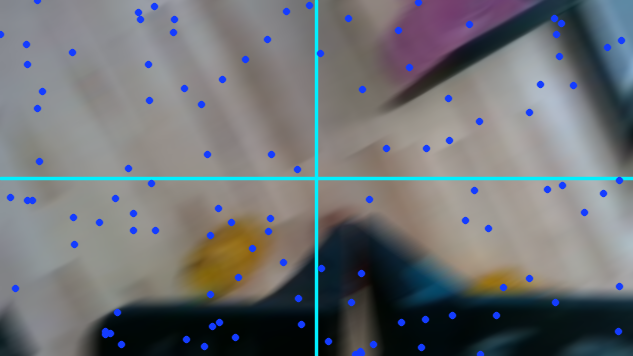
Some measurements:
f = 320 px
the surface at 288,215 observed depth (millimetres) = 369
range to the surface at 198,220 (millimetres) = 368
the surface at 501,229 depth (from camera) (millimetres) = 373
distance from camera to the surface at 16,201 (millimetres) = 364
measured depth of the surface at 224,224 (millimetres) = 363
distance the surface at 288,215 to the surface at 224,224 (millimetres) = 72
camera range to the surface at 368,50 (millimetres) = 361
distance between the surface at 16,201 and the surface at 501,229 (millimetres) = 561
